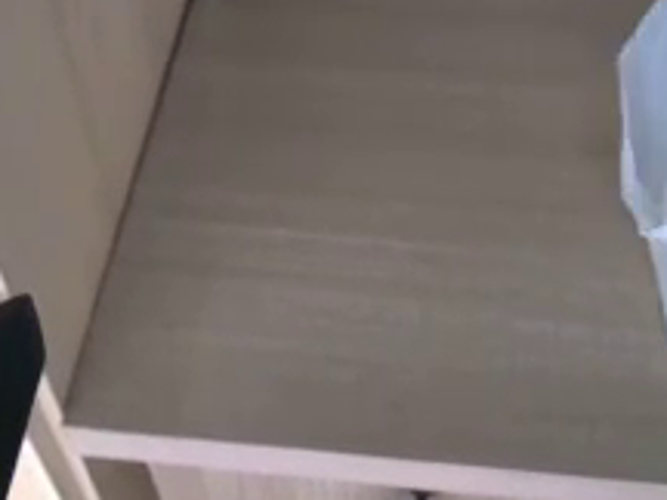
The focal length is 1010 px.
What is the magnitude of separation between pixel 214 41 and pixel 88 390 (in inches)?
9.95

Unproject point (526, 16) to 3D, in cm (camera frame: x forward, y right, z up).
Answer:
(66.5, 11.9, 14.2)

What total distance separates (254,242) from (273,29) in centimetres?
17.2

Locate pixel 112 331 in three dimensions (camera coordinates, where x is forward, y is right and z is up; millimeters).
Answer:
(507, -109, -41)

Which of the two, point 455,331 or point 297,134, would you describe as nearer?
point 455,331

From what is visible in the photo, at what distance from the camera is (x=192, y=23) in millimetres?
656

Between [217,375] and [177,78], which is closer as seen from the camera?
[217,375]

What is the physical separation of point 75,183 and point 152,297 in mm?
73

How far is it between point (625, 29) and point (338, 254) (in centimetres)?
25.4

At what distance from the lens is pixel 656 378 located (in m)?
0.490

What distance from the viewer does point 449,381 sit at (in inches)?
19.24

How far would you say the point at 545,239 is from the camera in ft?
1.793

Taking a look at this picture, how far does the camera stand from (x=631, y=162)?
541 millimetres

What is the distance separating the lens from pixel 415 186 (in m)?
0.570

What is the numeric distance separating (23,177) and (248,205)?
16.6 cm

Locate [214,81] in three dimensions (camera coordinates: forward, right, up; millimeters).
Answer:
(623, -71, 96)

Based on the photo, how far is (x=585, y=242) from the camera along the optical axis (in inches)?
21.45

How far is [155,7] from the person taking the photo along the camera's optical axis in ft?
1.941

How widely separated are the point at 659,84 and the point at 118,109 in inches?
11.23

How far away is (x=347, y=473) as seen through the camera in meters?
0.471
